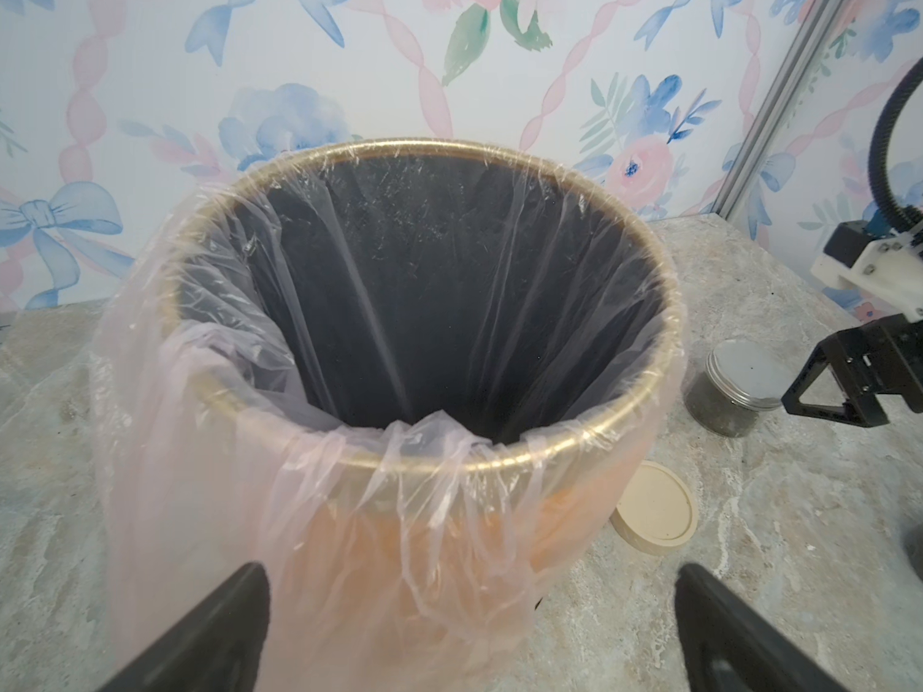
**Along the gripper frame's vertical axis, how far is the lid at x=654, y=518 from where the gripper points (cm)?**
21.2 down

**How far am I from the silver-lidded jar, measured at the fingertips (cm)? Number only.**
41.9

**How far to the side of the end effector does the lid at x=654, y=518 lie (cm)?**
15.9 to the right

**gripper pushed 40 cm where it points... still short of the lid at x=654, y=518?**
No.

